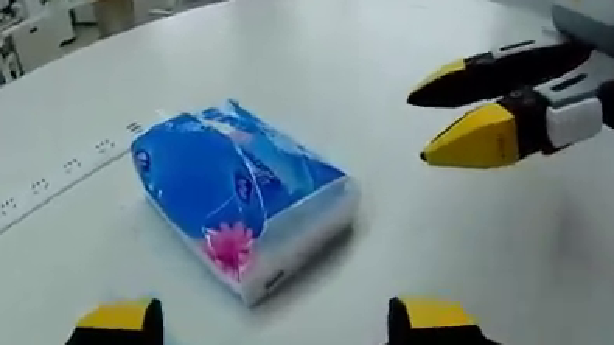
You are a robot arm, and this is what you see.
Making a collage where they overlap and the real depth order is kept, which of the tissue pack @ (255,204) or the white power strip goes in front?

The tissue pack.

Trading the positions of the tissue pack and the white power strip, which of them, the tissue pack or the white power strip, moves to the right?

The white power strip.

If the white power strip were moved slightly rightward in the frame, would it get farther from the tissue pack in the image?

No.

If you index the photo as a matrix with rows counted from the top, does the tissue pack sit in an earlier row than the white power strip?

No.

